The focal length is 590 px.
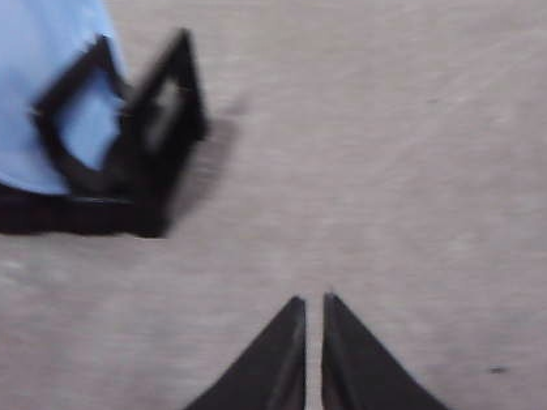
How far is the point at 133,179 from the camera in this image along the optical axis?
0.320m

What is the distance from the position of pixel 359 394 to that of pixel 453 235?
24.5 cm

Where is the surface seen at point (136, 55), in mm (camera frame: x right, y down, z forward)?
(-128, -140, 555)

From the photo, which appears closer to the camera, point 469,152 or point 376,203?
point 376,203

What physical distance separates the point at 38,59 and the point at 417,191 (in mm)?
247

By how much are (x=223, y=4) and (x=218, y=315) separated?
0.467 meters

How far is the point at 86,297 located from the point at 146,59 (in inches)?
11.93

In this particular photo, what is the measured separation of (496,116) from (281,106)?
0.521 feet

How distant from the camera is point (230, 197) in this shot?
0.361 metres

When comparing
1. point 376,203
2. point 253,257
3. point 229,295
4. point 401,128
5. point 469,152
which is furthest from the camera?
point 401,128

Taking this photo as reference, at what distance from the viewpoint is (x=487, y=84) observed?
0.451 meters

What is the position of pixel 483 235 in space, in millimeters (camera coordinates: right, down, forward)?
(113, 17, 310)

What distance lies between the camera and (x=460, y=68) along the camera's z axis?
477 mm

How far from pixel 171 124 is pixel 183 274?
0.324 ft

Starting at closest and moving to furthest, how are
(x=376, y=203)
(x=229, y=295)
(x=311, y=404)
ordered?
1. (x=311, y=404)
2. (x=229, y=295)
3. (x=376, y=203)

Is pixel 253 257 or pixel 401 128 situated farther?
pixel 401 128

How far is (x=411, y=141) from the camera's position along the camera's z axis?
392 mm

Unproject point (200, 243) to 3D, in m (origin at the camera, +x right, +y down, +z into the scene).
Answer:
(-0.040, 0.021, 0.330)

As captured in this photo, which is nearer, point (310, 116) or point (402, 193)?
point (402, 193)

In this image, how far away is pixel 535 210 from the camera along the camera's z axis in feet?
1.059

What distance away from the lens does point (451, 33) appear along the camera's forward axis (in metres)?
0.540

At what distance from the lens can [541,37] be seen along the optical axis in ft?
1.688

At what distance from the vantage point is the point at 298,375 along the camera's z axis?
0.103m
